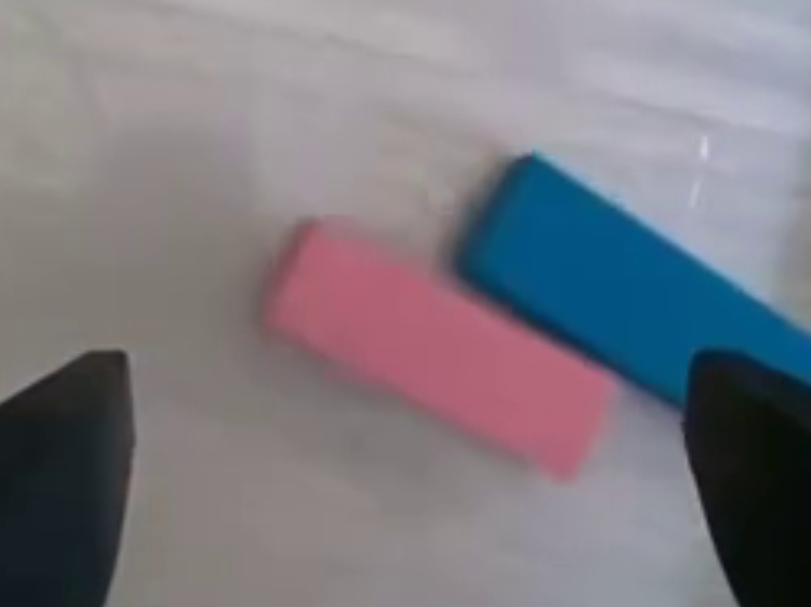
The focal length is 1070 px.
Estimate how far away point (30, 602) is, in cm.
7.7
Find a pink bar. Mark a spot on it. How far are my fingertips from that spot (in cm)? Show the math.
Where the fingertips would meet: at (425, 410), depth ≈ 10.9 cm
Pink bar: at (442, 345), depth ≈ 22.1 cm
Forward = object depth − fingertip depth = 22.1 − 10.9 = 11.2 cm
Right of the fingertips ≈ 1.5 cm
Down from the fingertips ≈ 0.6 cm
Straight-line distance = √(forward² + right² + down²) = √(11.2² + 1.5² + 0.6²) = 11.3 cm
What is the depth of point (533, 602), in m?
0.239
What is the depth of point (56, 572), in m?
0.082
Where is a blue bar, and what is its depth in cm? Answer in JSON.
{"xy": [656, 319], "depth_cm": 22.5}
